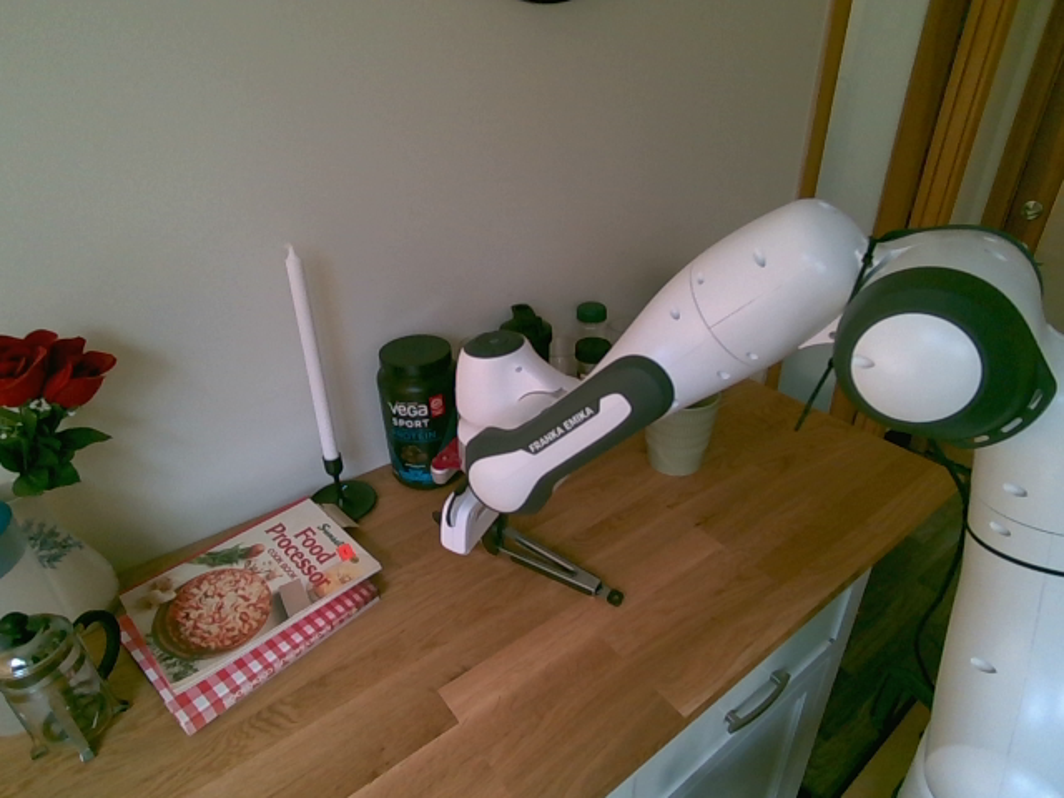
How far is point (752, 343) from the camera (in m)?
0.508
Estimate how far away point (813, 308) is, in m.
0.477
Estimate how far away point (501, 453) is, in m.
0.638
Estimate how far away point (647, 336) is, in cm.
55.1
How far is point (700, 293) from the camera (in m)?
0.518
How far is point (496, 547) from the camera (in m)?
0.918
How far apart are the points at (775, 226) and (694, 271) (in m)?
0.073
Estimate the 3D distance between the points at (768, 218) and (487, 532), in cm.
56.7
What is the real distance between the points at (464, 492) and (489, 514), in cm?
6.8
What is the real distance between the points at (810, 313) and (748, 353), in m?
0.056
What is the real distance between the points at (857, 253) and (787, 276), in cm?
4.9
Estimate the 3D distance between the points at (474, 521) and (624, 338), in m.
0.339
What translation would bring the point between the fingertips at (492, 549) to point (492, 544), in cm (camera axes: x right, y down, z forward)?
0.2, -1.3, -2.6
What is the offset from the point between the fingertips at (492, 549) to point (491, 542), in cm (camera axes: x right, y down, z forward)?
-0.1, -1.5, -2.7
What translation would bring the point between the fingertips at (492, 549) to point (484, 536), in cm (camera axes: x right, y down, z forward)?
-1.0, -2.5, -3.1
